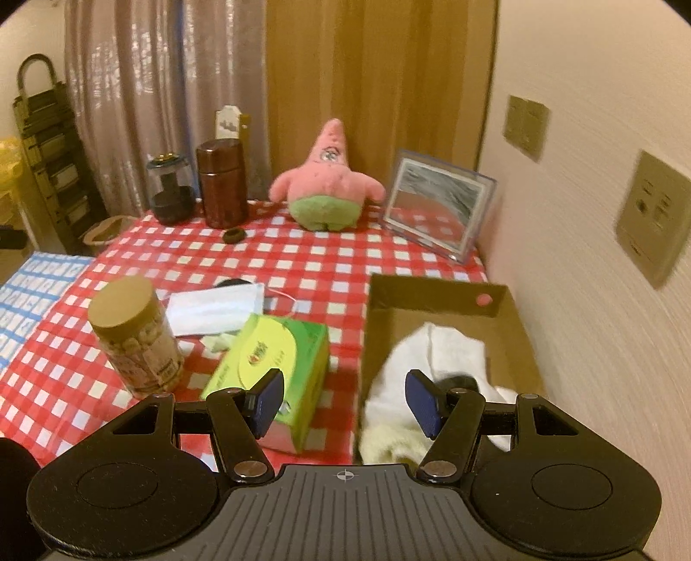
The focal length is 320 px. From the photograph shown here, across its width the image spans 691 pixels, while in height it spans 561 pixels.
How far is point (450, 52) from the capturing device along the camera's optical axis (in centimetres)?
50.6

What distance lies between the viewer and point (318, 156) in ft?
2.093

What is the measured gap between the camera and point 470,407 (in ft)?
0.271

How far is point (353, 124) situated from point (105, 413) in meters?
0.716

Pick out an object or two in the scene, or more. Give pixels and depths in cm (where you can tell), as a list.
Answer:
- pale yellow cloth [389, 445]: 24.9 cm
- white cloth [436, 350]: 37.5 cm
- green tissue box [276, 363]
- pink star plush [328, 181]: 60.0 cm
- gold-lidded jar [133, 337]: 29.5 cm
- dark mask [460, 382]

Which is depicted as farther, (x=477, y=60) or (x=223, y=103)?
(x=223, y=103)

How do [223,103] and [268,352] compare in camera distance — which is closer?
[268,352]

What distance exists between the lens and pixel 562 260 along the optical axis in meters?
0.316

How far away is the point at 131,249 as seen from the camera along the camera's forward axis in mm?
614

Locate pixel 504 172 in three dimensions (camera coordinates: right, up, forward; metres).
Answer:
(0.294, 0.231, 0.510)

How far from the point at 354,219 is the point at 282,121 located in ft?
0.974

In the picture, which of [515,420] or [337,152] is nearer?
[515,420]

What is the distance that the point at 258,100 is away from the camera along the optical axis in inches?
53.32

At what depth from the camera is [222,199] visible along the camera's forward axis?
64.8 cm

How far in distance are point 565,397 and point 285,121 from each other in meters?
0.742

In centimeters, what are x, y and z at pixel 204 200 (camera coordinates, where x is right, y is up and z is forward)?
(-31.4, 22.0, 65.4)

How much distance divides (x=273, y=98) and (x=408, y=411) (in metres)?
0.691

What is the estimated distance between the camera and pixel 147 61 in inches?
45.29
